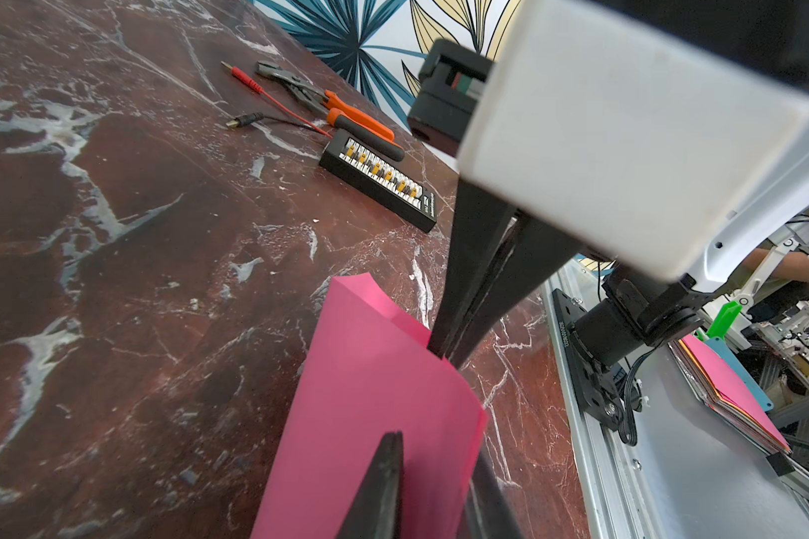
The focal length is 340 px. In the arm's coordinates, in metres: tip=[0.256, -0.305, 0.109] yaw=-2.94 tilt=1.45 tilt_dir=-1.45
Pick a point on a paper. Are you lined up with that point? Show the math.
Paper: pixel (361, 396)
Going straight down, the gripper lands at: (426, 443)
Offset right in the image ≈ -0.013 m
Offset up in the image ≈ 0.020 m
Image right, in the arm's axes = (cos(yaw), sin(yaw)) = (cos(-2.94), sin(-2.94)) = (-0.980, -0.200)
Image up, in the arm's axes = (-sin(yaw), cos(yaw)) = (0.200, -0.980)
Move = offset right × image right + offset up × image up = -0.013 × (-0.980, -0.200) + 0.020 × (0.200, -0.980) = (0.017, -0.017) m
Goal = tip + move = (0.256, -0.305) + (0.017, -0.017) = (0.273, -0.322) m
Length of the move = √(0.017² + (-0.017)²) = 0.024 m
Lined up (within 0.02 m)? 0.024 ≥ 0.02, so no
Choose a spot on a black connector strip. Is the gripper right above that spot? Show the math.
Black connector strip: pixel (382, 179)
Going straight down, the gripper lands at: (426, 443)
Offset right in the image ≈ -0.008 m
Offset up in the image ≈ 0.311 m
Image right, in the arm's axes = (cos(yaw), sin(yaw)) = (cos(-2.94), sin(-2.94)) = (-0.980, -0.200)
Image up, in the arm's axes = (-sin(yaw), cos(yaw)) = (0.200, -0.980)
Move = offset right × image right + offset up × image up = -0.008 × (-0.980, -0.200) + 0.311 × (0.200, -0.980) = (0.070, -0.303) m
Goal = tip + move = (0.256, -0.305) + (0.070, -0.303) = (0.326, -0.608) m
Length of the move = √(0.070² + (-0.303)²) = 0.311 m
Lined up (within 0.02 m)? 0.311 ≥ 0.02, so no
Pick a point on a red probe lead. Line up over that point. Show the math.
Red probe lead: pixel (243, 78)
Going straight down, the gripper lands at: (426, 443)
Offset right in the image ≈ -0.185 m
Offset up in the image ≈ 0.359 m
Image right, in the arm's axes = (cos(yaw), sin(yaw)) = (cos(-2.94), sin(-2.94)) = (-0.980, -0.200)
Image up, in the arm's axes = (-sin(yaw), cos(yaw)) = (0.200, -0.980)
Move = offset right × image right + offset up × image up = -0.185 × (-0.980, -0.200) + 0.359 × (0.200, -0.980) = (0.253, -0.315) m
Goal = tip + move = (0.256, -0.305) + (0.253, -0.315) = (0.509, -0.620) m
Length of the move = √(0.253² + (-0.315)²) = 0.404 m
Lined up to begin with (within 0.02 m)? 0.404 ≥ 0.02, so no
